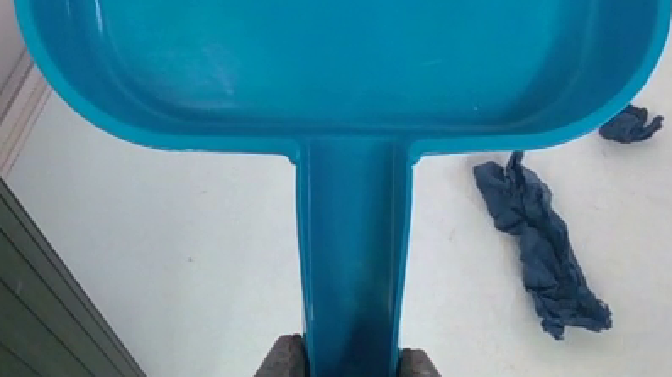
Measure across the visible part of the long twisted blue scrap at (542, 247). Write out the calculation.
Actual size ≈ 3.1 cm
Endpoints: (519, 259), (568, 234)
Apparent size = √((568 − 519)² + (259 − 234)²) = 55 px
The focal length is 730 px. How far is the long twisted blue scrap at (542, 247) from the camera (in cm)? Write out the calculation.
Distance from the camera = focal length × actual size ÷ apparent size = 730 × 3.1 ÷ 55 = 41.1 cm
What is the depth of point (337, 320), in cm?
13.2
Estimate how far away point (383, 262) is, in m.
0.130
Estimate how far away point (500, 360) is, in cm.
41.2
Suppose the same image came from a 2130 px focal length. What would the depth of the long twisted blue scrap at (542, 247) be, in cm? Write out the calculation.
Distance from the camera = focal length × actual size ÷ apparent size = 2130 × 3.1 ÷ 55 = 120.1 cm
